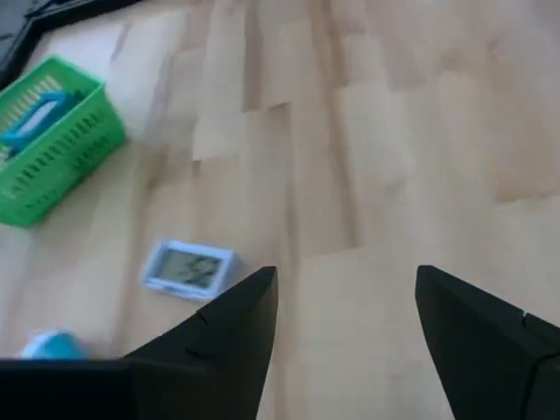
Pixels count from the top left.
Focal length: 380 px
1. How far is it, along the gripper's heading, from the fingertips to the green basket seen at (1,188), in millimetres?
186 mm.
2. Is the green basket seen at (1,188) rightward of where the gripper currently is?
No.
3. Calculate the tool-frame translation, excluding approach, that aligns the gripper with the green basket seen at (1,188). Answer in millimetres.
258 mm to the left; 27 mm down.
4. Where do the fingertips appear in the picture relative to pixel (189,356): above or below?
Above.
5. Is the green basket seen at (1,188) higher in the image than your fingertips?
Yes.
